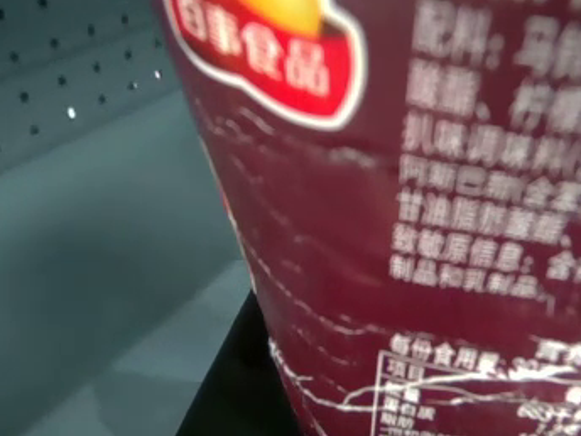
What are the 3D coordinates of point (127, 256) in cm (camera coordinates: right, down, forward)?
(-8.9, 2.1, 32.2)

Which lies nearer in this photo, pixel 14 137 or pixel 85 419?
pixel 85 419

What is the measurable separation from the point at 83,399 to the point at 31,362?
33mm

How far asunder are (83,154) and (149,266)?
0.107m

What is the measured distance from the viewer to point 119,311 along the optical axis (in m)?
0.295

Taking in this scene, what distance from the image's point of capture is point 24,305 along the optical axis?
294 millimetres

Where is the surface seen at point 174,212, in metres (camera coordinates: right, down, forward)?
(-0.068, -0.003, 0.349)

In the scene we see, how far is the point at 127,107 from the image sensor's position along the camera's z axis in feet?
1.351

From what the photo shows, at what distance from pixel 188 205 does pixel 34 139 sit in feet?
0.346

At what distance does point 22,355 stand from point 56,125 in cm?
16.3

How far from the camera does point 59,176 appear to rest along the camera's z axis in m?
0.364

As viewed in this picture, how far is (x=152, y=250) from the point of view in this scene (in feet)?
1.069

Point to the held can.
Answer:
(541,176)

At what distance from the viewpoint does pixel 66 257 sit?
318mm

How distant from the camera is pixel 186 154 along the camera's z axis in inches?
15.26

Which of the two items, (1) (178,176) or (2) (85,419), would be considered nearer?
(2) (85,419)

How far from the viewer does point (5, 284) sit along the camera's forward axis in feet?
0.992
